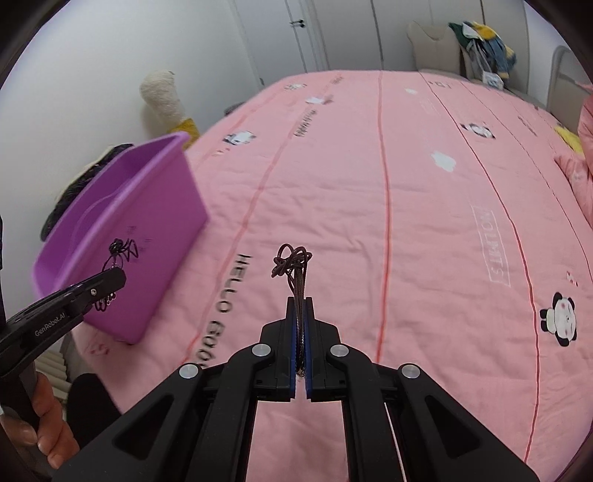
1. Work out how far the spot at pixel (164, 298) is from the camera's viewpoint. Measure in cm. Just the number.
33.4
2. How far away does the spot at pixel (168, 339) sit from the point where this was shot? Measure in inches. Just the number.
11.3
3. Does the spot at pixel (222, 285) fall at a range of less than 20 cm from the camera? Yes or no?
No.
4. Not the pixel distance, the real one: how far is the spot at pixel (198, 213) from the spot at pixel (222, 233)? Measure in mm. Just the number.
64
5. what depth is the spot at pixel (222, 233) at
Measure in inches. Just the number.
15.7
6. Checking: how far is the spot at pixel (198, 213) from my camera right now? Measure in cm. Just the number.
39.9
